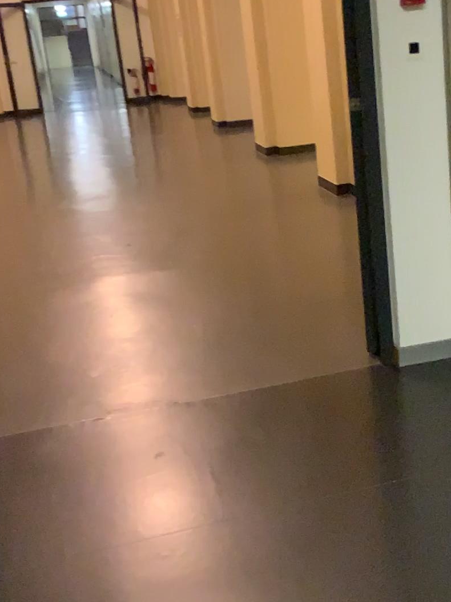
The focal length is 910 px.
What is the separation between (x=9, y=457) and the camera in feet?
11.1

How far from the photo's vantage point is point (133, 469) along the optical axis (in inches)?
125

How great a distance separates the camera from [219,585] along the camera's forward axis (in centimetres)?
247

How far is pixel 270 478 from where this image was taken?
3.00 metres

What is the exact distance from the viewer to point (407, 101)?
348 centimetres

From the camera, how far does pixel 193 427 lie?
346 cm

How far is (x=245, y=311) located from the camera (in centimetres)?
466

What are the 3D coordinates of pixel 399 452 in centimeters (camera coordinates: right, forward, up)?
(59, 305, -51)

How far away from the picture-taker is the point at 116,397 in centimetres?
382

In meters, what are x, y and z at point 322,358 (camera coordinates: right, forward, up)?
(0.42, 3.96, -0.25)

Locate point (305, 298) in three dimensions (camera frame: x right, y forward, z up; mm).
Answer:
(418, 4737, 12)

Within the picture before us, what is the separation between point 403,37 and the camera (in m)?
3.40
